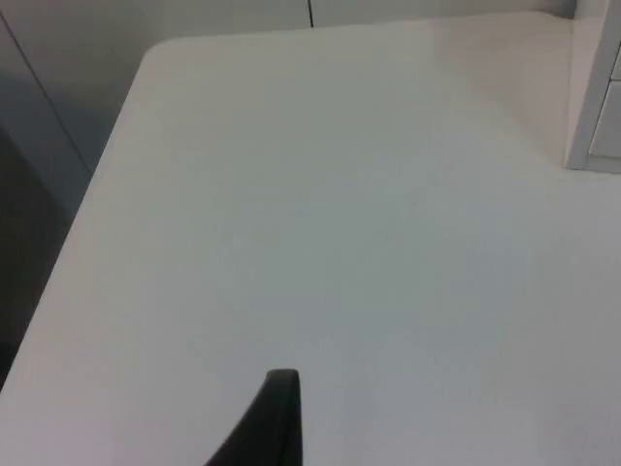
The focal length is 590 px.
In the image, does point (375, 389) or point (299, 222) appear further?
point (299, 222)

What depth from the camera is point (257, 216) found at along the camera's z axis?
550 mm

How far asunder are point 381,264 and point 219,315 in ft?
0.459

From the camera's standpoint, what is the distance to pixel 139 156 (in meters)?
0.626

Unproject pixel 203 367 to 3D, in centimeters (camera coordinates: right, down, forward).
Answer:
(-8.4, 9.4, 45.3)

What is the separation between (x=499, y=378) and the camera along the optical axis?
0.420 metres

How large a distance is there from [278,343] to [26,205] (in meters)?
0.718

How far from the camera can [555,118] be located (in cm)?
58.6

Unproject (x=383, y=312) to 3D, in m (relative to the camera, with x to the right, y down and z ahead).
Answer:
(0.055, 0.054, 0.467)

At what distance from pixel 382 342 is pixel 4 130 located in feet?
2.452

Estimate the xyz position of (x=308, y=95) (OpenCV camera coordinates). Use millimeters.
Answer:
(-7, -164, 661)

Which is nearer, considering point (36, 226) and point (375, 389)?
point (375, 389)

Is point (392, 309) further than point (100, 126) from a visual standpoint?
No

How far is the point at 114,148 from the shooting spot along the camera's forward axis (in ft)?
2.102

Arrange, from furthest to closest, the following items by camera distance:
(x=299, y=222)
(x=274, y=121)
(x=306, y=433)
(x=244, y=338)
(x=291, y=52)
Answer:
(x=291, y=52) > (x=274, y=121) > (x=299, y=222) > (x=244, y=338) > (x=306, y=433)

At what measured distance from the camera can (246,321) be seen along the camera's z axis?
1.560 feet

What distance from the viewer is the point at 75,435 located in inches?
16.90

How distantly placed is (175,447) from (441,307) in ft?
0.723

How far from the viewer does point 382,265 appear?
0.496 meters

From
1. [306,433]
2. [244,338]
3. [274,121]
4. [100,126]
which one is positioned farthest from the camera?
[100,126]

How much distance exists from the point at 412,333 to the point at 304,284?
0.324 feet

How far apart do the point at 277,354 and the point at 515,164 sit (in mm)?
284

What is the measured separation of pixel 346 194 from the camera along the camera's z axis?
555 millimetres
